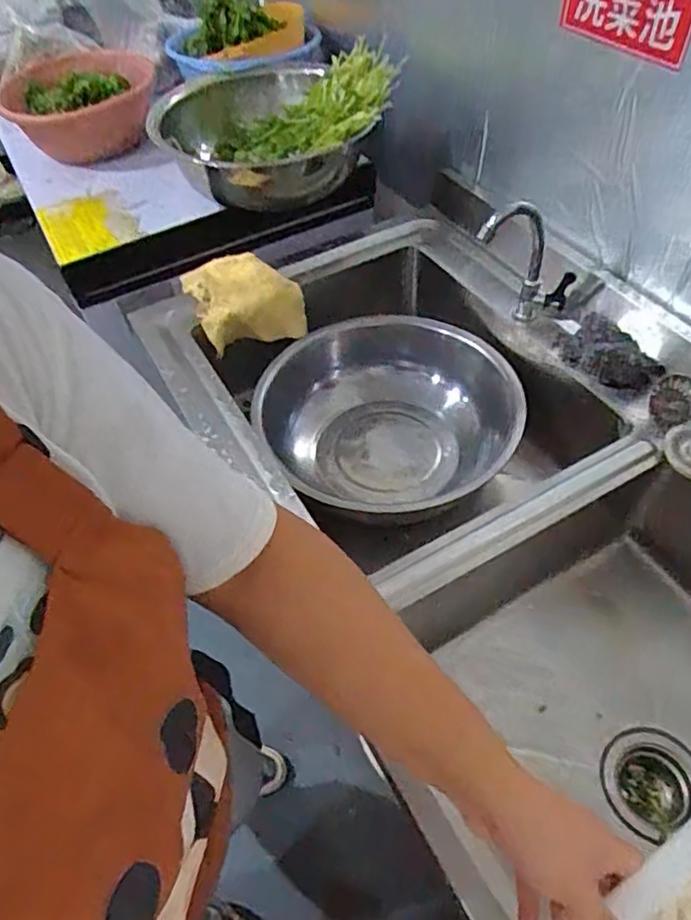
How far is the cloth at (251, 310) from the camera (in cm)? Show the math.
Edge pixels: (196, 317), (302, 292)
Physical size ≈ 17.3 cm
Size in the image = sqrt((302 - 196)^2 + (317 - 292)^2) = 109 px
Focal length ≈ 620 px
Depth = focal length * physical size / size in the image = 620 * 17.3 / 109 = 98.4 cm
